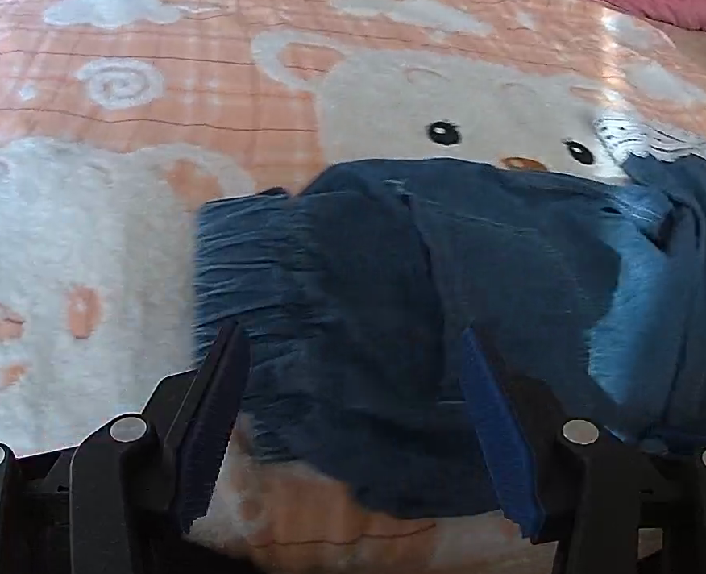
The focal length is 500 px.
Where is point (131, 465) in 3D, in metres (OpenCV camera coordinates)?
(-0.035, 0.030, 0.071)

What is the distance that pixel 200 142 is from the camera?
11.12 inches

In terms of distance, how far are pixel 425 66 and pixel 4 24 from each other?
1.332 feet

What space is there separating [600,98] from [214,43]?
0.367 meters

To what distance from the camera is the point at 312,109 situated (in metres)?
0.322

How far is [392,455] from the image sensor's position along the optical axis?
182mm

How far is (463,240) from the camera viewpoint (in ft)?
0.705

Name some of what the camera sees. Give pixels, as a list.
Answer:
- blue denim pants [439,278]

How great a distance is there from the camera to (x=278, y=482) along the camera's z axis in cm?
18.6

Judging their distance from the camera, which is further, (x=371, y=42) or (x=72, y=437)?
(x=371, y=42)

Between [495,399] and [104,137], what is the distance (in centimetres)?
27.9

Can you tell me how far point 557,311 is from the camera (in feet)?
0.735

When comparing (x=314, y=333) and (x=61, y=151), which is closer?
(x=314, y=333)

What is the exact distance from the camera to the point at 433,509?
0.602ft

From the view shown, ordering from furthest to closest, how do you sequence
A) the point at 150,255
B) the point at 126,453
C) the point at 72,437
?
the point at 150,255 > the point at 72,437 > the point at 126,453

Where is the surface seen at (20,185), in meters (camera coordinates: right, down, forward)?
(-0.188, -0.050, 0.229)

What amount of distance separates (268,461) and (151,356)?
64 millimetres

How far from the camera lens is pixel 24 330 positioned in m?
0.188
